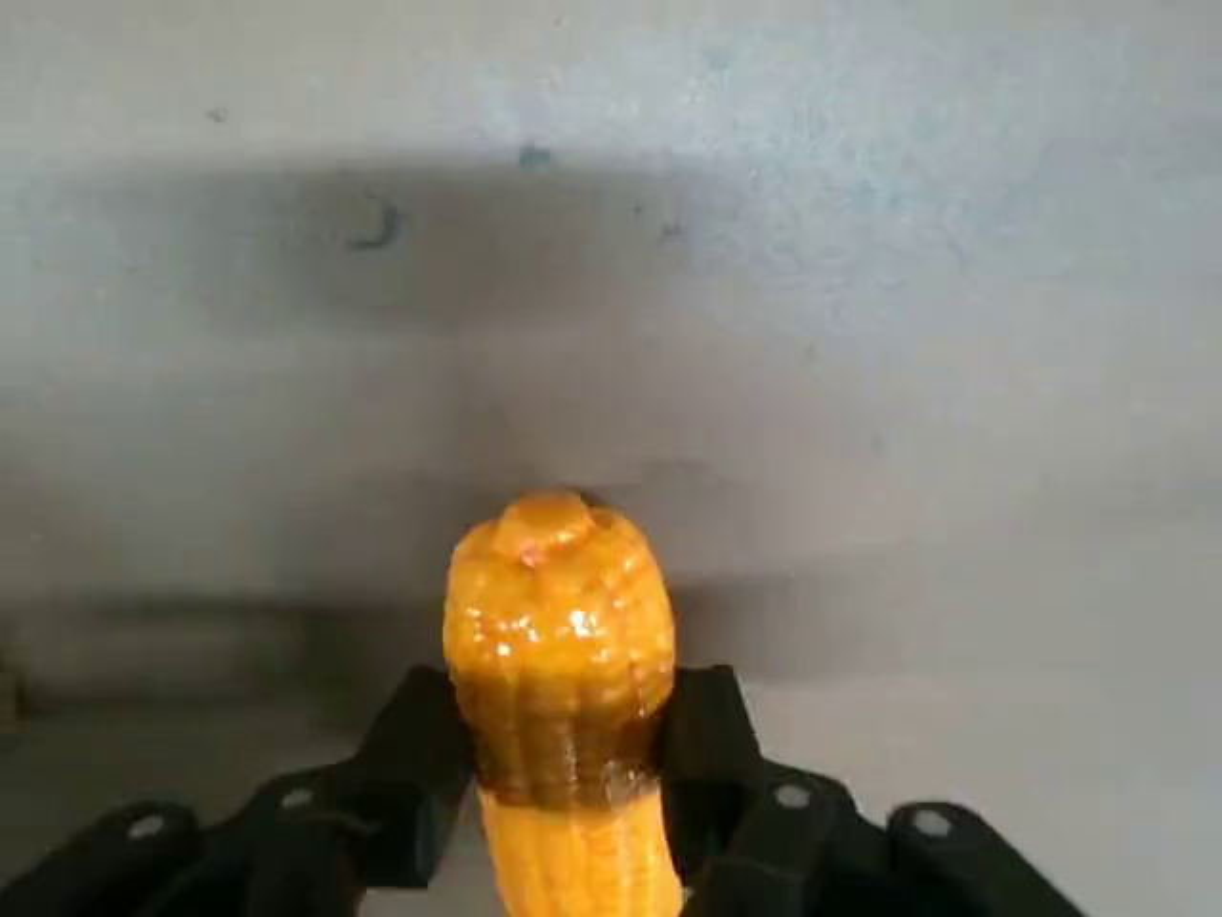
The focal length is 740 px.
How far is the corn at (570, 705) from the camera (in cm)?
13.7
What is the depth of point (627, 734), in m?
0.137
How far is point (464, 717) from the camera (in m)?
0.136
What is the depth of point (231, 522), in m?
0.171
